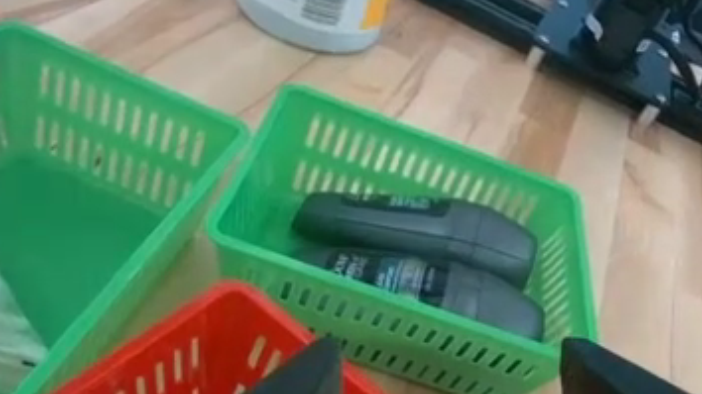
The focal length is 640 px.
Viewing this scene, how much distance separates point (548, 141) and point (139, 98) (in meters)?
0.293

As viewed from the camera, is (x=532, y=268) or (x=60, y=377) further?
(x=532, y=268)

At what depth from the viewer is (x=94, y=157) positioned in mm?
298

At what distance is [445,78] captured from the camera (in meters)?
0.483

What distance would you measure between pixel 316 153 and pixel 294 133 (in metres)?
0.016

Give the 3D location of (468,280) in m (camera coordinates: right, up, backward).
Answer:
(0.049, -0.035, -0.261)

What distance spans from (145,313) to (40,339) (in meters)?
0.041

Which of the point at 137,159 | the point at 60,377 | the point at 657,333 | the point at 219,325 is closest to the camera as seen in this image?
the point at 60,377

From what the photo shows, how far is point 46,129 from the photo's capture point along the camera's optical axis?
0.978 ft

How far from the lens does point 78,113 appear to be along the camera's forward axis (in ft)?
0.952

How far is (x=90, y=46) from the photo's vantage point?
38.5 centimetres

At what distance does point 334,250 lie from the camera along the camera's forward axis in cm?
28.4

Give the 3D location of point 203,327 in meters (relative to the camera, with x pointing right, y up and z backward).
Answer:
(-0.047, -0.042, -0.207)

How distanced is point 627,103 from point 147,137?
414mm

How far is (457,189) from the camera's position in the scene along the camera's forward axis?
1.036 ft

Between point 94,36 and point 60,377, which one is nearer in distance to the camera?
point 60,377

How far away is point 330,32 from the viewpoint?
0.445 meters

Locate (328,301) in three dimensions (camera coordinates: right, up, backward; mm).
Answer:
(-8, -39, -236)

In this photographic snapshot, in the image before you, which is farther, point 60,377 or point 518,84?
point 518,84

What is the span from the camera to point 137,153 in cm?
29.2

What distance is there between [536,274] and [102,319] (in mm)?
194

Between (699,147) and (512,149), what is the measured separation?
20.8 centimetres

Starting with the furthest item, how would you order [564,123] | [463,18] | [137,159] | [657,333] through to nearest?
[463,18] > [564,123] > [657,333] > [137,159]
